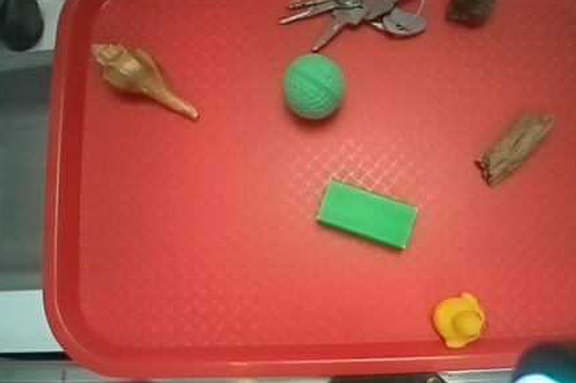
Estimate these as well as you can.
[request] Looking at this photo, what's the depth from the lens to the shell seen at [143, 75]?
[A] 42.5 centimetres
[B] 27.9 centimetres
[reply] B
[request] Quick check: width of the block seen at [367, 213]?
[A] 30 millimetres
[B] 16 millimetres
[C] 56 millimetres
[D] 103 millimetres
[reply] A
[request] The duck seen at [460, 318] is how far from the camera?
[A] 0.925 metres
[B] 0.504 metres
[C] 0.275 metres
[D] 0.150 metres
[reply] C
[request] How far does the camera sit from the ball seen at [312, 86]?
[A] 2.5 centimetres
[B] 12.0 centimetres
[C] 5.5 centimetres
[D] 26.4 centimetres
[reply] D
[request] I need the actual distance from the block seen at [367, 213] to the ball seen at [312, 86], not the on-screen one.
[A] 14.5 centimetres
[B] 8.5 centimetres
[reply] B
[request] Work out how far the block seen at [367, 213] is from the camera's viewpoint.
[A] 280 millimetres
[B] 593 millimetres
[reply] A
